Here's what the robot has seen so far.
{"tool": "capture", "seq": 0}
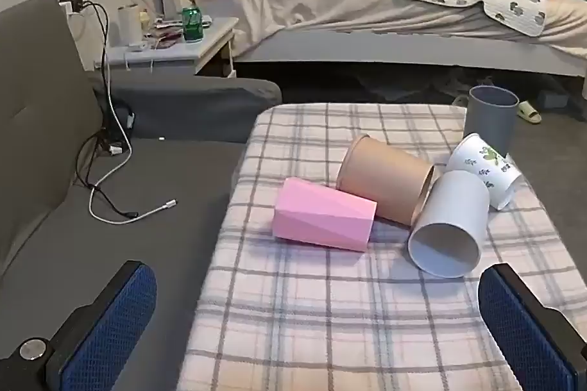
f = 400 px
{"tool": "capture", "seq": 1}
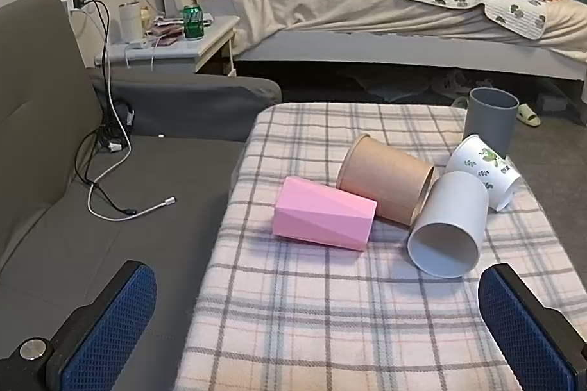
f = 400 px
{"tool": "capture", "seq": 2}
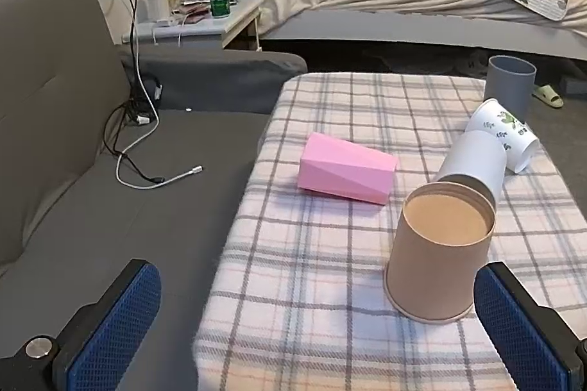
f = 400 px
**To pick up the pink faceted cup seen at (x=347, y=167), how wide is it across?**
5.8 centimetres

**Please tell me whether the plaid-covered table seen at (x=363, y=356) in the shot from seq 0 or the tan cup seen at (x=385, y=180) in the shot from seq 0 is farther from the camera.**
the tan cup

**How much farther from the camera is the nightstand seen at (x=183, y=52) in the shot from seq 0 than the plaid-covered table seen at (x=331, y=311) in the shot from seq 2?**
84.6 centimetres

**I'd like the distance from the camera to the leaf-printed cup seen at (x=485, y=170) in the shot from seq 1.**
43.7 centimetres

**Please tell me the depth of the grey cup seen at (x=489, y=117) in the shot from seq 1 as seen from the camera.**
47.9 centimetres

